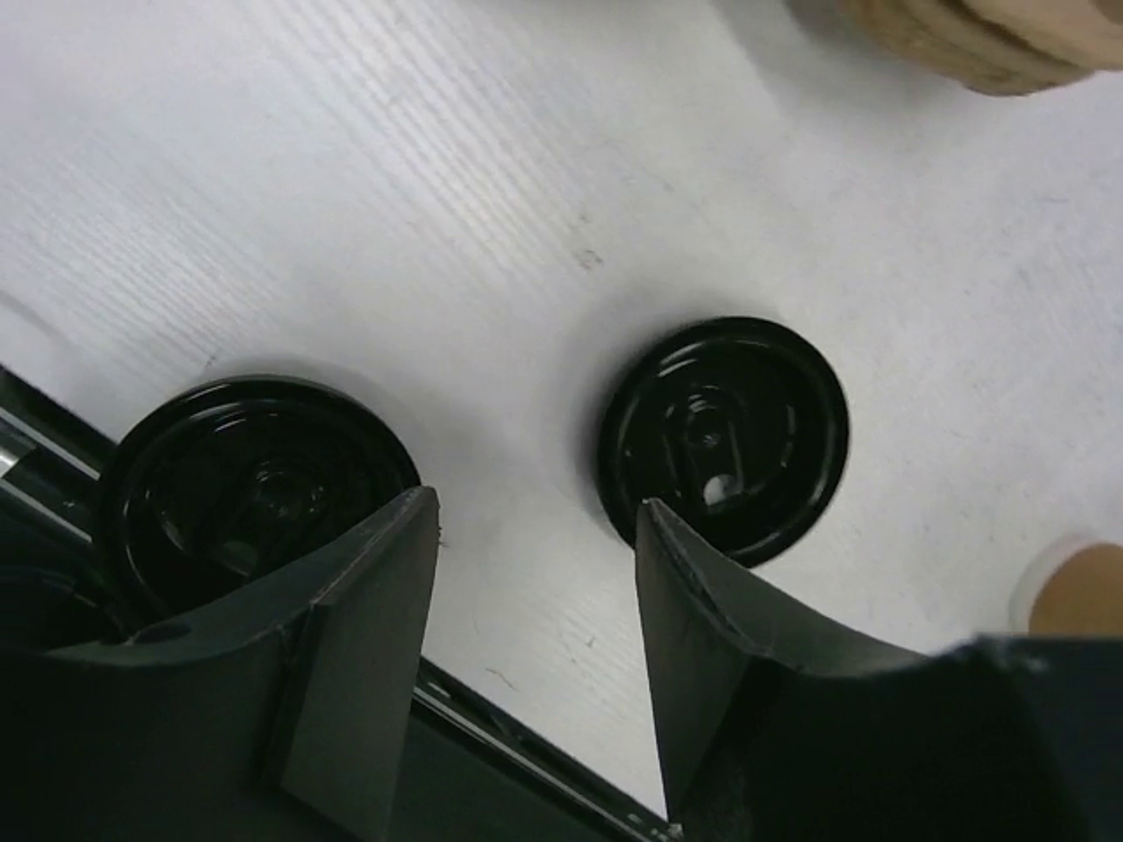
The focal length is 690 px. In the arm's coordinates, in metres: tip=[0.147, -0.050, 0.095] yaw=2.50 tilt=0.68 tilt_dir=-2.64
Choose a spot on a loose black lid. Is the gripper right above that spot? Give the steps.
Loose black lid: at (723, 439)
Spot straight below the gripper: (465, 415)
Error right in the image ~ 0.090 m
Error up in the image ~ -0.013 m
Image right, in the arm's axes = (cos(yaw), sin(yaw)) = (cos(2.50), sin(2.50)) = (-0.801, 0.598)
Image up, in the arm's axes = (-sin(yaw), cos(yaw)) = (-0.598, -0.801)
Move = error right * image right + error up * image up = 0.090 * (-0.801, 0.598) + (-0.013) * (-0.598, -0.801) = (-0.064, 0.064) m
New position = tip + move = (0.147, -0.050) + (-0.064, 0.064) = (0.083, 0.014) m
Length of the move = sqrt((-0.064)**2 + 0.064**2) = 0.091 m
Lined up (within 0.02 m)? 0.091 >= 0.02, so no
